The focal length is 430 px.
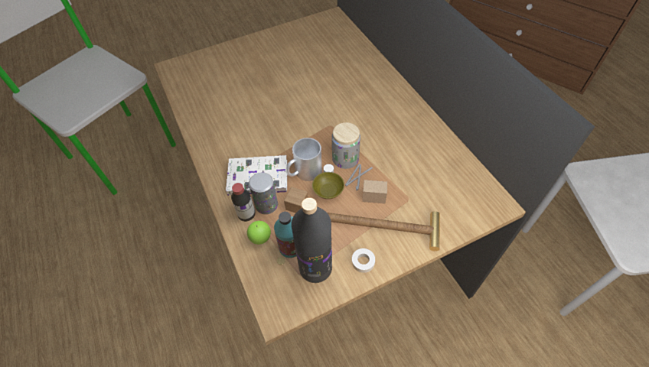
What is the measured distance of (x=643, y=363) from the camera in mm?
1589

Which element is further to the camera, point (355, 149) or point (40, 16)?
point (40, 16)

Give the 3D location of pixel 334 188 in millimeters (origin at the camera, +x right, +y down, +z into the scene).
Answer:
(31, 15, 1263)

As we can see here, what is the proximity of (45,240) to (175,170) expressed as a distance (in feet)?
2.14

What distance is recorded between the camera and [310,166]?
122.7 centimetres

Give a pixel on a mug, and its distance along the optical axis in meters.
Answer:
(306, 166), 1.225 meters

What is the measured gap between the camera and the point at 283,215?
102.9cm

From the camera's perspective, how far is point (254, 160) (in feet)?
4.29

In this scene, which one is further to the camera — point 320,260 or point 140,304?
point 140,304

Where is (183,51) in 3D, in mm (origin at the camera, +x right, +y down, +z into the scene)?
(-905, -846, 2729)

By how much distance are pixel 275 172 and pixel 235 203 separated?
0.621ft

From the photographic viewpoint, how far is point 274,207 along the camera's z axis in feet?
3.97

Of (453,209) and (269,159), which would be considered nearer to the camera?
(453,209)

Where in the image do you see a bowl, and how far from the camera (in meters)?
[328,185], 1.270 meters

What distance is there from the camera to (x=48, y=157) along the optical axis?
88.35 inches

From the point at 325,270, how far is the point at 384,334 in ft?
2.50

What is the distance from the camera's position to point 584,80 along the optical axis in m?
2.34

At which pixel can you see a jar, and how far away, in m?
[346,145], 1.218 m

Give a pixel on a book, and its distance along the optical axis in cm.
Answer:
[255,165], 129.6 cm

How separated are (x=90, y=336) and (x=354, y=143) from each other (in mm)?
1341

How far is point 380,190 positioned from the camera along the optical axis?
1.19 m
